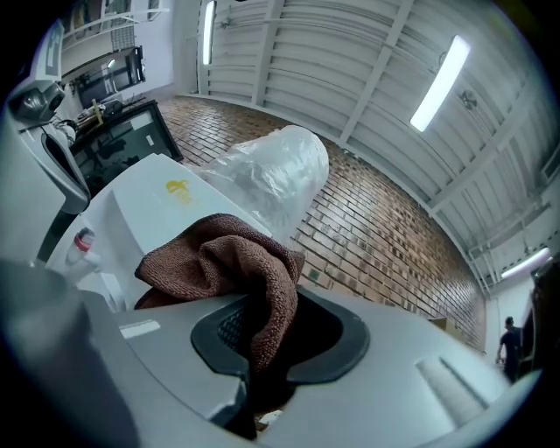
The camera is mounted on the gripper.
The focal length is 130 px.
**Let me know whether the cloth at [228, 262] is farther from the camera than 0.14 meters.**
no

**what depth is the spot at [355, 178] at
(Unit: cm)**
Depth: 103.6 centimeters.

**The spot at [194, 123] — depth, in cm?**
It's roughly 106.6 centimeters from the lens.

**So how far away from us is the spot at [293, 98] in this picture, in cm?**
154.9 centimeters, roughly.

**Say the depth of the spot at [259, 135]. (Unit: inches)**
Estimated at 42.8 inches.

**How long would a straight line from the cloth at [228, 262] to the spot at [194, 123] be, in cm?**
Roughly 170.1 centimeters in a straight line.

